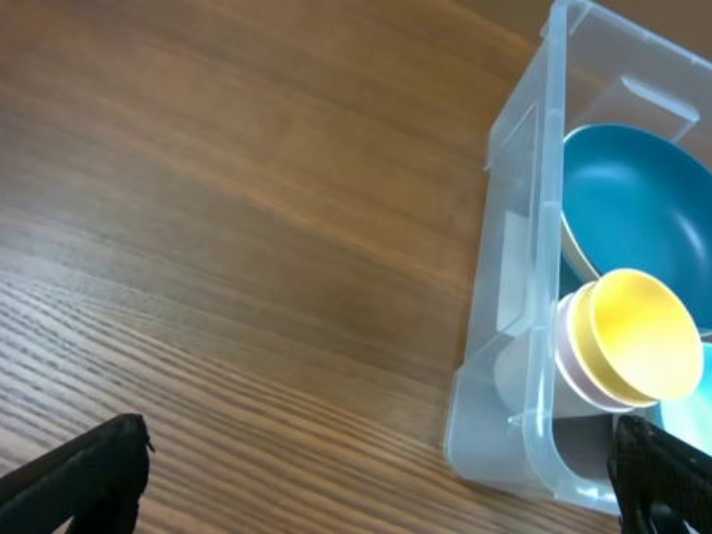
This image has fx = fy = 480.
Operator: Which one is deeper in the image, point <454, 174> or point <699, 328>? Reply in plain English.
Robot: Point <454, 174>, I'd say.
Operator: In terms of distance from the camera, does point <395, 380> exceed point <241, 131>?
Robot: no
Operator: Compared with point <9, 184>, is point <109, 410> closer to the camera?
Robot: yes
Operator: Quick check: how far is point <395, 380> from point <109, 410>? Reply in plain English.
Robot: 7.1 in
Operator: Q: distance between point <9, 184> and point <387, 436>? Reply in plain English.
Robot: About 12.0 in.
